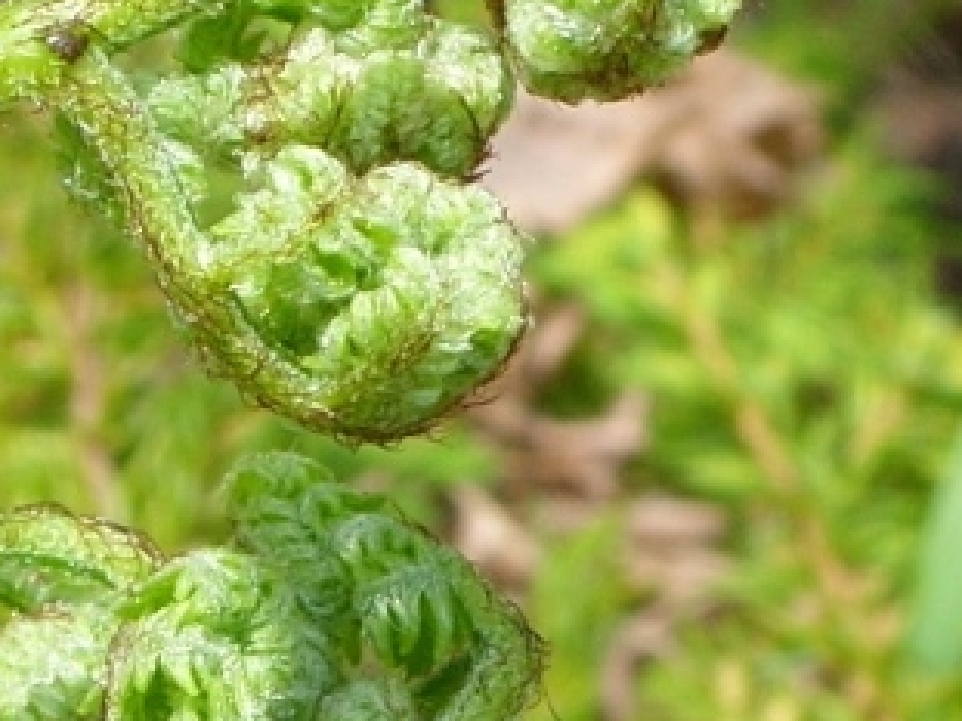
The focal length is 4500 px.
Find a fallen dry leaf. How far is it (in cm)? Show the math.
Position in the image: (660, 143)
Endpoints: (484, 177), (821, 116)
Apparent span = sqrt((821 - 484)**2 + (177 - 116)**2) = 342 px
Actual span ~ 4.3 cm
Depth = focal length * actual span / apparent span = 4500 * 4.3 / 342 = 56.6 cm
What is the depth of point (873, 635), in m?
0.464
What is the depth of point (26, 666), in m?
0.294
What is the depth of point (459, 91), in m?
0.277
